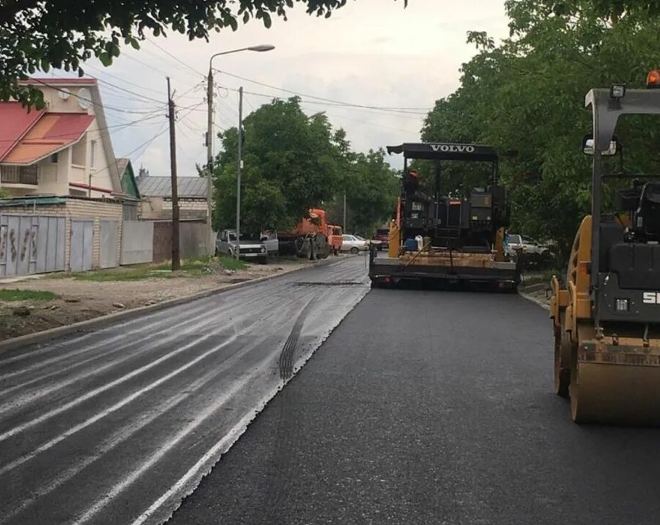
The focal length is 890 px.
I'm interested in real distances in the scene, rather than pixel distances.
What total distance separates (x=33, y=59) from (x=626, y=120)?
31.5ft

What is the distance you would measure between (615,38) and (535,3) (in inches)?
132

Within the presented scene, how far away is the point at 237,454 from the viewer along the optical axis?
6269mm

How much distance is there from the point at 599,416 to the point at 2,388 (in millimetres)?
5759

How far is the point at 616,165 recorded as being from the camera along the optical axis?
15.6m

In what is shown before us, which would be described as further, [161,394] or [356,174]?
[356,174]

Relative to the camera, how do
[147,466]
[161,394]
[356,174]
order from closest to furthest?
[147,466] → [161,394] → [356,174]

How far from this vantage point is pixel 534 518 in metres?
4.94

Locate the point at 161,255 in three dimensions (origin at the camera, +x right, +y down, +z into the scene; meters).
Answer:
(-7.25, -0.31, 38.39)

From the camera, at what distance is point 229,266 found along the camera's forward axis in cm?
3296

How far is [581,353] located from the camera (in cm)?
679

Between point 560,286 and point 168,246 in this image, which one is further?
point 168,246

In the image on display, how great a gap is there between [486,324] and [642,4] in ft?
22.2

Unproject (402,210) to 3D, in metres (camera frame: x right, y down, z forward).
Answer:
(1.94, -1.37, 23.69)

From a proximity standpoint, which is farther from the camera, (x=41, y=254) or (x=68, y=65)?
(x=41, y=254)

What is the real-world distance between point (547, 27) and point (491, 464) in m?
12.4

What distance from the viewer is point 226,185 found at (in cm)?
3980

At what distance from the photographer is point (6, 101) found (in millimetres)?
12780

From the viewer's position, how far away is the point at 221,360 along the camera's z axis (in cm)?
1079

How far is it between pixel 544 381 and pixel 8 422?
5384 millimetres

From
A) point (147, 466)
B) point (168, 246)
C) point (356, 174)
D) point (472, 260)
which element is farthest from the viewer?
point (356, 174)

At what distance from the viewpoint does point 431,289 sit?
2402cm

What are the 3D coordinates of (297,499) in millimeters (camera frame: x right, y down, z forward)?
(-193, 1400, 5231)
